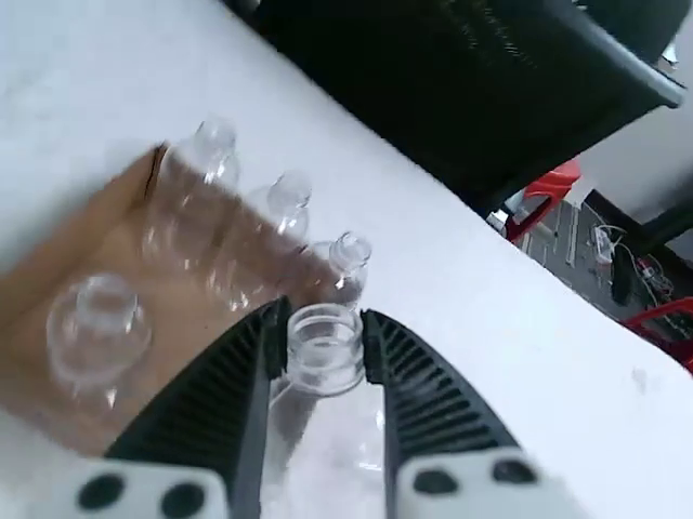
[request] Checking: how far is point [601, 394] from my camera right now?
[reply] 17.9in
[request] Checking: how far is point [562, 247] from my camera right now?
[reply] 76.6in
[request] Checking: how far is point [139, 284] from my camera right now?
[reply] 12.4in
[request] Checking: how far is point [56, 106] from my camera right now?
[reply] 14.2in
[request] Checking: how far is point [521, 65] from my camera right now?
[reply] 18.9in
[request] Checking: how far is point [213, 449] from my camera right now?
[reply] 3.3in
